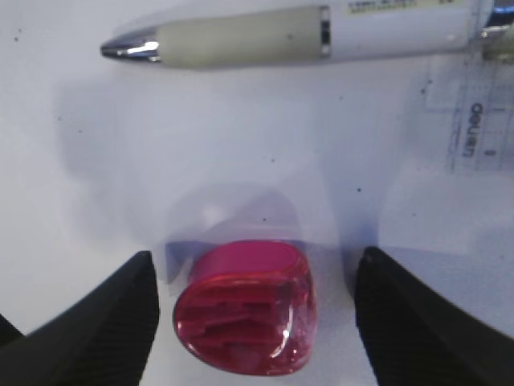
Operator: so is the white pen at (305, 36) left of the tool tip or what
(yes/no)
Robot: no
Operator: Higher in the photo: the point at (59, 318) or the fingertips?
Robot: In the photo, the fingertips appear higher than the point at (59, 318).
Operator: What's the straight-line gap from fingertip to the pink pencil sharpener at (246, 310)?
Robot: Something like 16 mm.
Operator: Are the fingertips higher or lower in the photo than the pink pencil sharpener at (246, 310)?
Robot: The fingertips are higher in the photo.
